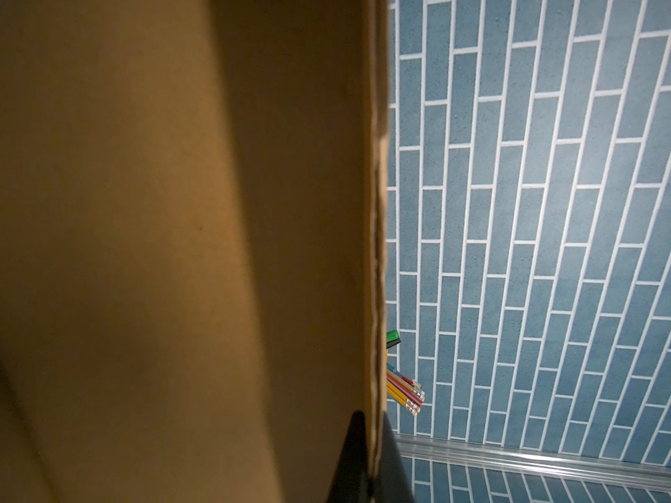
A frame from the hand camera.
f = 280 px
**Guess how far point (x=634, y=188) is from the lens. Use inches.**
It's 15.9 inches away.

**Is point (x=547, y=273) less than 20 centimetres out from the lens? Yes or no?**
No

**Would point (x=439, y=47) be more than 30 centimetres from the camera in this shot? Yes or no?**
Yes

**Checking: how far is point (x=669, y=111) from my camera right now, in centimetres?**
Its depth is about 36.6 centimetres.

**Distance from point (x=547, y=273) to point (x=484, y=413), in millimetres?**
It's about 344 millimetres.

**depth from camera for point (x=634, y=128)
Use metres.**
Around 0.383 metres.

